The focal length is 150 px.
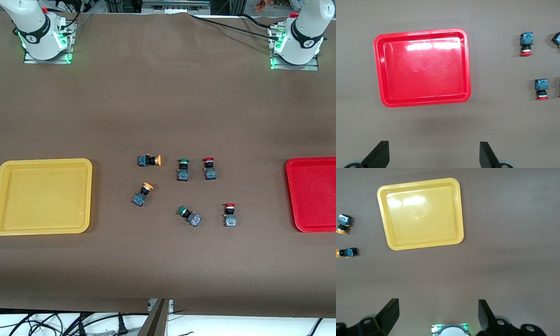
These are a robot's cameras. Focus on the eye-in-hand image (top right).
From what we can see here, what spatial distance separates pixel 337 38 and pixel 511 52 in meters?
0.648

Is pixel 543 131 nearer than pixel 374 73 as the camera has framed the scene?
No

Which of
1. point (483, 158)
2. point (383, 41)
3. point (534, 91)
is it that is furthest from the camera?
point (534, 91)

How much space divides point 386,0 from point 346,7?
0.145m

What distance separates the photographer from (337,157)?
0.611m

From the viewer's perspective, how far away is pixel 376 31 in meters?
0.558

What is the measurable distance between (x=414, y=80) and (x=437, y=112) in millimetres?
151

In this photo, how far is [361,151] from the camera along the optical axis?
0.611m

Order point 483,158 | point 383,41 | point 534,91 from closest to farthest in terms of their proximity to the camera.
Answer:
point 483,158 → point 383,41 → point 534,91

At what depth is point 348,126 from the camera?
59.8 cm

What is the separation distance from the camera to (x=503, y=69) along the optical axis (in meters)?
0.585

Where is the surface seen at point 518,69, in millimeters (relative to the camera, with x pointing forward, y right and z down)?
(587, 267, -55)

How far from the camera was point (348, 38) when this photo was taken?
1.833 feet

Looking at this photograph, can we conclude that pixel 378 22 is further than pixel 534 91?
No

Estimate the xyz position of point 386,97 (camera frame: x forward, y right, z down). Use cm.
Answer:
(57.3, -23.0, 5.0)

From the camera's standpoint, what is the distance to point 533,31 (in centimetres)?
57.2

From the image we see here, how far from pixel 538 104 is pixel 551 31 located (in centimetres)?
27.4

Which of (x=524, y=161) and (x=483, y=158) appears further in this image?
(x=524, y=161)

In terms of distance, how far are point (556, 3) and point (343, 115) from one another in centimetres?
90.4

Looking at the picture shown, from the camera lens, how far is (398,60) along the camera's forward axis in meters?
0.570

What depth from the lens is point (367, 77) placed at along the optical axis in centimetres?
57.7

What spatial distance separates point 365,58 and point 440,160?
49.8 cm

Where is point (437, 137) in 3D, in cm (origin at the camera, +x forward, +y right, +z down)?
(61.0, -4.4, 21.5)
